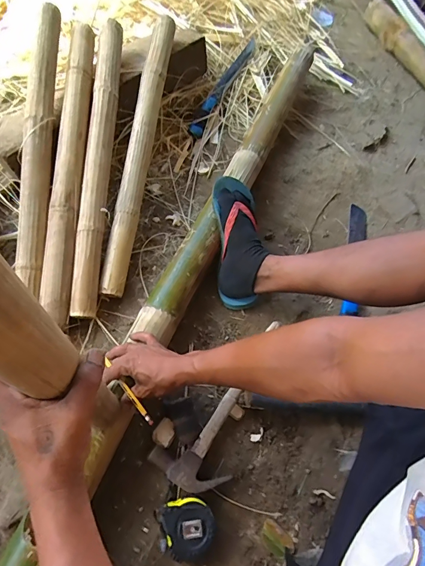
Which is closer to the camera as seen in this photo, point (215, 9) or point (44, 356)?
point (44, 356)

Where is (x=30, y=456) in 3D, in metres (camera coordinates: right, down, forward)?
(-0.146, 0.139, 0.287)

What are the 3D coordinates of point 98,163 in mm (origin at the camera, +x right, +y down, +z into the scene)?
(-229, -240, 719)

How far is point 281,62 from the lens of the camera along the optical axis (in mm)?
1106

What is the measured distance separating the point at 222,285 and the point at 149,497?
388mm

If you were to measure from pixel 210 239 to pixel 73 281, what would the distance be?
0.27 meters

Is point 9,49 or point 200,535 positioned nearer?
point 200,535

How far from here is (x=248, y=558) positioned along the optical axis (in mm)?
565

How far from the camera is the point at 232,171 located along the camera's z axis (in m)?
0.82

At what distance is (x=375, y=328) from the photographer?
1.020 ft

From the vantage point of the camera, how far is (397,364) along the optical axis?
10.86 inches

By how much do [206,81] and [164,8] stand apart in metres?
0.23

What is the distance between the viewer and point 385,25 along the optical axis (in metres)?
1.28

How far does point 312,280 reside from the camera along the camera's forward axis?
0.59 m

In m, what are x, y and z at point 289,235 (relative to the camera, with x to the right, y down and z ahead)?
(0.187, -0.116, 0.871)

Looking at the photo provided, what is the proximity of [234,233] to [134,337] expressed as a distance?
0.891 ft

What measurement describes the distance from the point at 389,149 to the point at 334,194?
289 millimetres

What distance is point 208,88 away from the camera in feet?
3.34

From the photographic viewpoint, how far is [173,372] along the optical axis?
49.5 cm

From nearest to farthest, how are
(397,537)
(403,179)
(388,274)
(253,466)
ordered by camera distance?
(397,537) < (388,274) < (253,466) < (403,179)

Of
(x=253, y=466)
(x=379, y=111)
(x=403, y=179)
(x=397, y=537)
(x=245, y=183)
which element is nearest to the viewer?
(x=397, y=537)

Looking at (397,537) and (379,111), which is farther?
(379,111)

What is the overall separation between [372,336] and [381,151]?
0.95m
